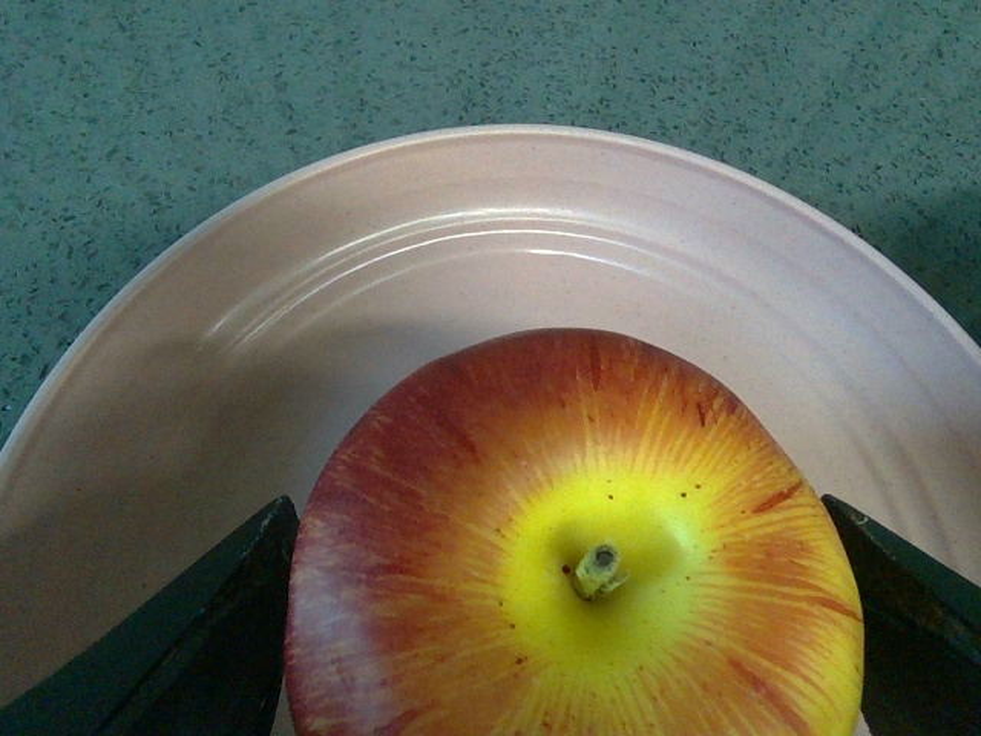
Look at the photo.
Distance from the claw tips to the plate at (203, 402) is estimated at 7.5 cm.
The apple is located 3.4 cm from the end effector's fingertips.
